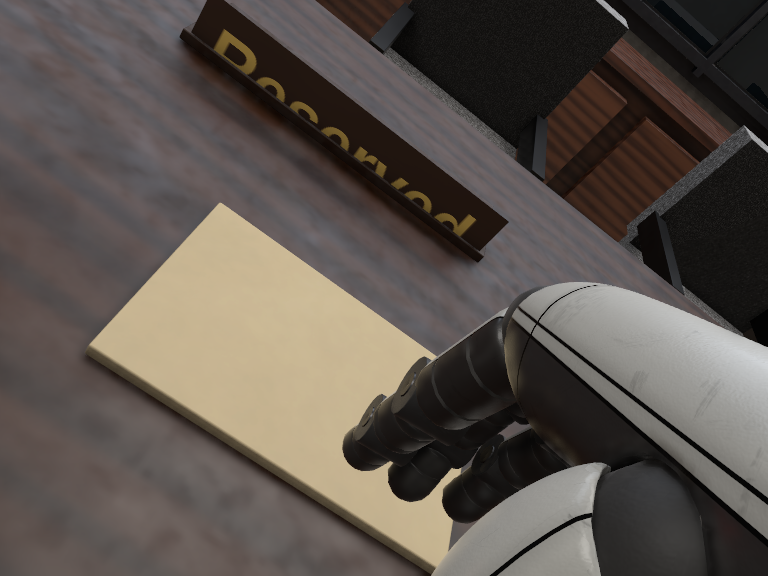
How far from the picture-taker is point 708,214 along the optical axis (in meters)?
2.182

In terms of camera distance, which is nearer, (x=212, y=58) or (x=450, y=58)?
(x=212, y=58)

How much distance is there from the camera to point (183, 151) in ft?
2.407

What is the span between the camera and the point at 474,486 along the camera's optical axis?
0.271 m

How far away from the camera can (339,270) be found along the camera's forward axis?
76.3cm

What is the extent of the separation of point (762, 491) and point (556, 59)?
2136 mm

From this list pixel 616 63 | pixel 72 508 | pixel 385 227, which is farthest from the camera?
pixel 616 63

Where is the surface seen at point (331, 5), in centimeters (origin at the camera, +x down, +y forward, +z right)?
(-110.5, 265.3, -20.5)

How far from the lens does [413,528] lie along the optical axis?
1.888 feet

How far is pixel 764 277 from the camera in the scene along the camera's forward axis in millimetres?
2260

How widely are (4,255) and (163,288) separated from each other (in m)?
0.121

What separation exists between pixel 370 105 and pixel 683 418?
1.038 metres

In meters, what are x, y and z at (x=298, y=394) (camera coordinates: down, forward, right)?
(0.093, 0.595, -0.075)

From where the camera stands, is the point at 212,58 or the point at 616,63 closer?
the point at 212,58

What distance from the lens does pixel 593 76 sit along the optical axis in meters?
2.589

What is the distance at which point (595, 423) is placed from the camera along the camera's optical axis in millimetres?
117

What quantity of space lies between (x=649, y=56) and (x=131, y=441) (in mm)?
3350

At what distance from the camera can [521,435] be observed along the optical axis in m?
0.258

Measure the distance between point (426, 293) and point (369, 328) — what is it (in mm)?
149

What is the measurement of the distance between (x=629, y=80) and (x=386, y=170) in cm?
201.4

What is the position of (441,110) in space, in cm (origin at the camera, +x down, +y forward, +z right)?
(-32.8, 125.5, 10.6)

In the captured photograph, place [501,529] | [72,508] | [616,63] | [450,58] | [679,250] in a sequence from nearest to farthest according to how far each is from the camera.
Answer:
[501,529] < [72,508] < [450,58] < [679,250] < [616,63]

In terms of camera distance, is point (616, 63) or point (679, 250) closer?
point (679, 250)
